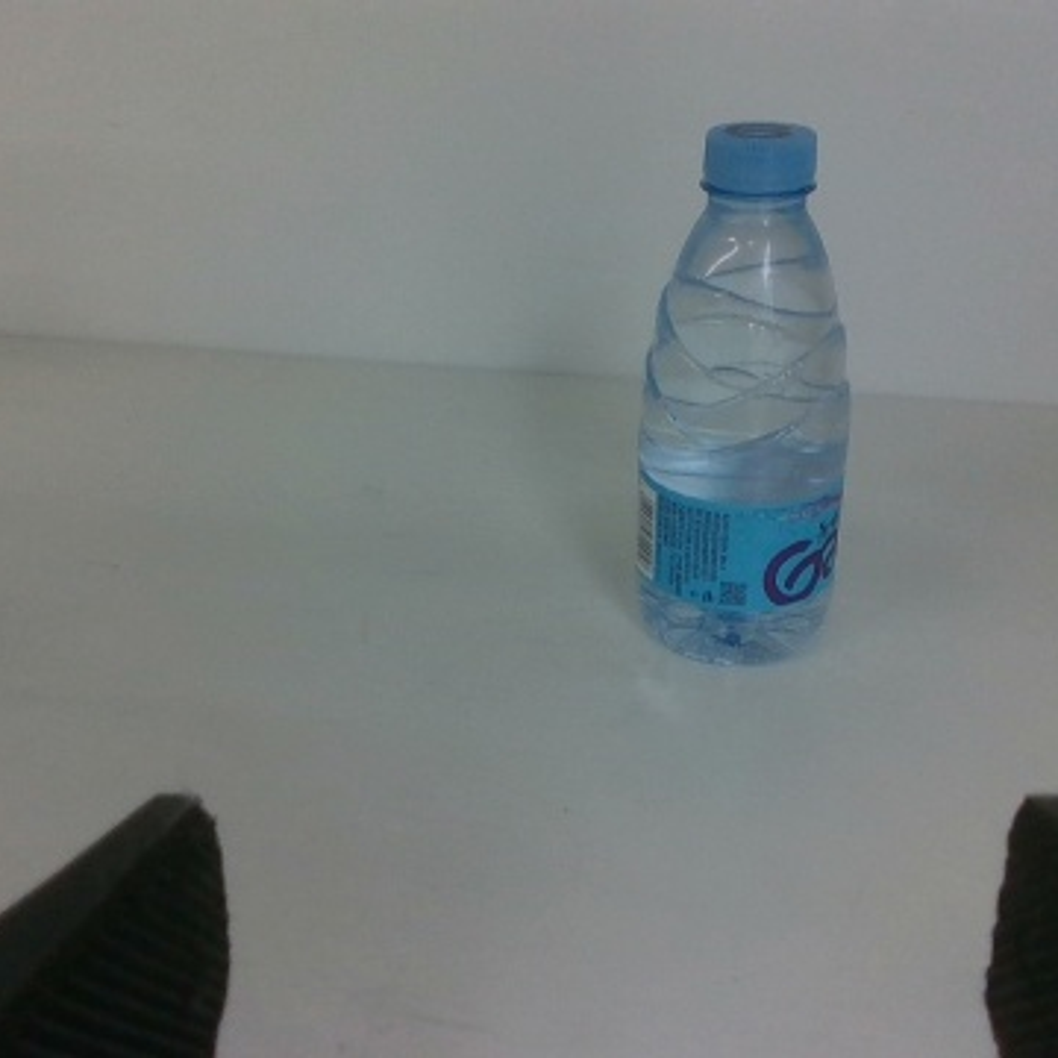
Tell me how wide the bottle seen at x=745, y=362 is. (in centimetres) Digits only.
6.0
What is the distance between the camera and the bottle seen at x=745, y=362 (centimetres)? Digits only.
37.9
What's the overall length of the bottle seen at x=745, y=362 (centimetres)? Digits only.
16.5
